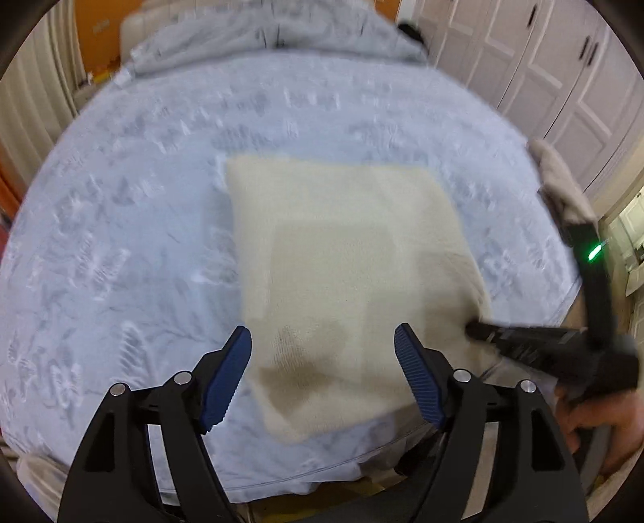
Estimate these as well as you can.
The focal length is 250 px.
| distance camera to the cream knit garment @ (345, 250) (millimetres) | 228 |
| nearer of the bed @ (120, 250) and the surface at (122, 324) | surface at (122, 324) |
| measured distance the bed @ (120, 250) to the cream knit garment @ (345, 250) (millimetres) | 284 |
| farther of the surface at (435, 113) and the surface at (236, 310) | surface at (435, 113) |
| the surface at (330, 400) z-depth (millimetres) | 194 |
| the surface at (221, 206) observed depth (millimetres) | 295 |
